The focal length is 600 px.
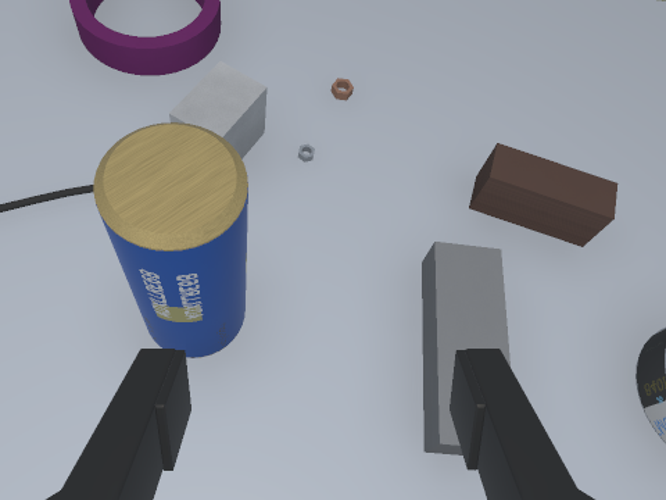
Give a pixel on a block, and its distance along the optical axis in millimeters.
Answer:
(454,324), 314 millimeters

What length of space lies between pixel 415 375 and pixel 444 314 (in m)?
0.039

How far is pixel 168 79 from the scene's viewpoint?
0.394m

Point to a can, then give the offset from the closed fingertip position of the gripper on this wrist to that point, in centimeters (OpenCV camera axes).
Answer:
(179, 232), offset (-4.8, -4.0, 3.9)

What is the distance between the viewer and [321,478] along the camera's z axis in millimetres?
297

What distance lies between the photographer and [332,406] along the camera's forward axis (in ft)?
1.029

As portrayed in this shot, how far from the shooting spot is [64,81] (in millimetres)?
382

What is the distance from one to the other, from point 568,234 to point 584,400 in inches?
3.99

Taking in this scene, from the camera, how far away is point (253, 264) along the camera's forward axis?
34.3cm

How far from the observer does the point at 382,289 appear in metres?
0.348

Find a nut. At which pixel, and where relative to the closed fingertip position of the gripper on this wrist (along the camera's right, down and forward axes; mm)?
(304, 156), offset (-15, -93, 217)

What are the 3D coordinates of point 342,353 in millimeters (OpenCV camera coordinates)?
(5, 56, 327)

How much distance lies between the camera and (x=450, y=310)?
1.041ft

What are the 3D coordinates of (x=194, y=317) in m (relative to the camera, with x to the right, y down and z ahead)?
(-0.060, 0.029, 0.258)

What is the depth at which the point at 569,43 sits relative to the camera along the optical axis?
463 millimetres

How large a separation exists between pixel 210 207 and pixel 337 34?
0.274 m
